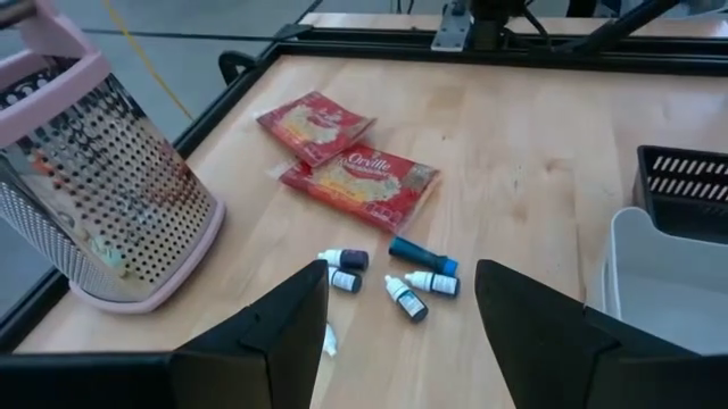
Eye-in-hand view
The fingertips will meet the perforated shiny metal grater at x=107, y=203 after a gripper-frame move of 21 cm to the left, 4 cm down and 17 cm forward.
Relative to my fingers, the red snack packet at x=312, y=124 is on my left.
